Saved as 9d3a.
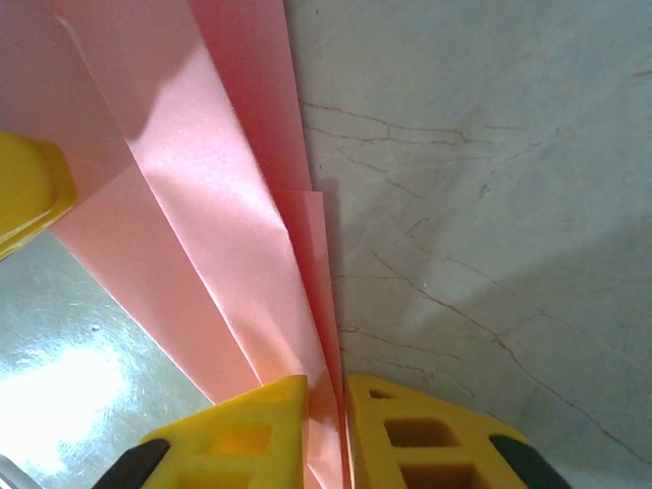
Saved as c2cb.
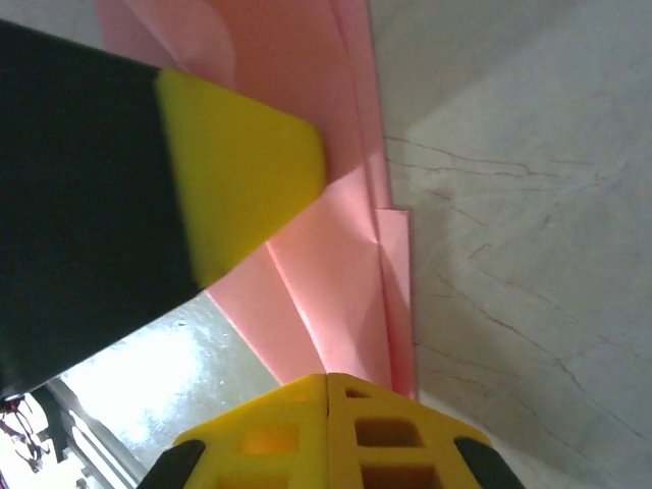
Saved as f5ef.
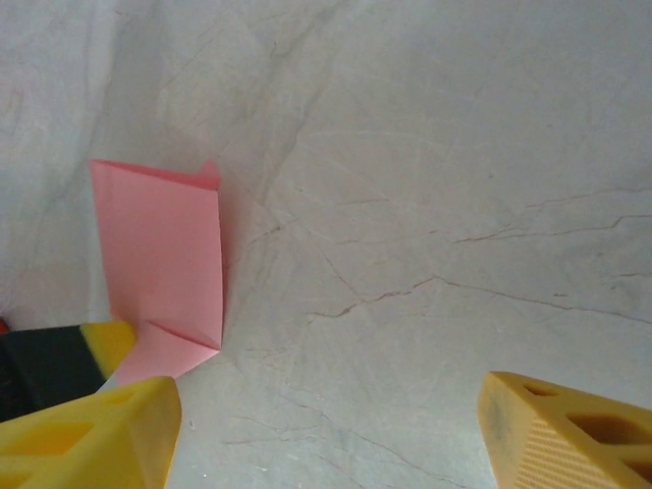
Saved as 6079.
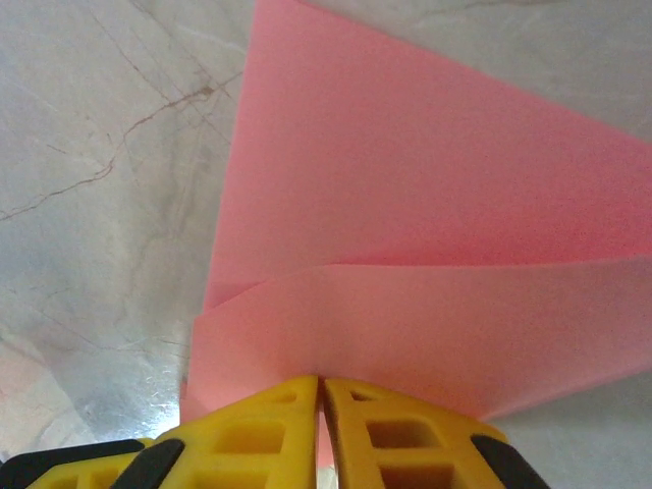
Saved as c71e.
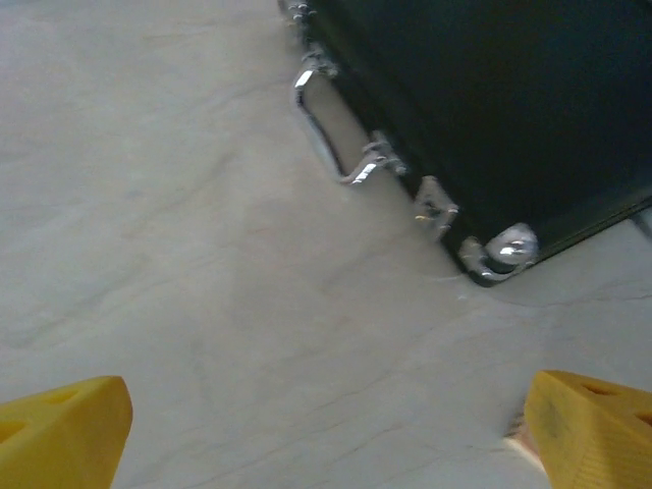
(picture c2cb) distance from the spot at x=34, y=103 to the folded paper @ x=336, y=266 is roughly 7 centimeters
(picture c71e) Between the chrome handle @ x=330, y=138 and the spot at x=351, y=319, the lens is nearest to the spot at x=351, y=319.
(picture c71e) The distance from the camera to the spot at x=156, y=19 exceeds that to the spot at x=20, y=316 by 12 centimeters.
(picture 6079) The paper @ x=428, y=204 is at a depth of 6 centimeters.
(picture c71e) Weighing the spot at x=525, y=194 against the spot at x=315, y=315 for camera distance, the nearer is the spot at x=525, y=194.
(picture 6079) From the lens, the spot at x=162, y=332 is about 11 centimeters away.
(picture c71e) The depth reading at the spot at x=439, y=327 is 24 centimeters.
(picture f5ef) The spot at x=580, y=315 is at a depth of 13 centimeters.
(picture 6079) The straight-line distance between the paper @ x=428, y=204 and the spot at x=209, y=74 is 4 centimeters.
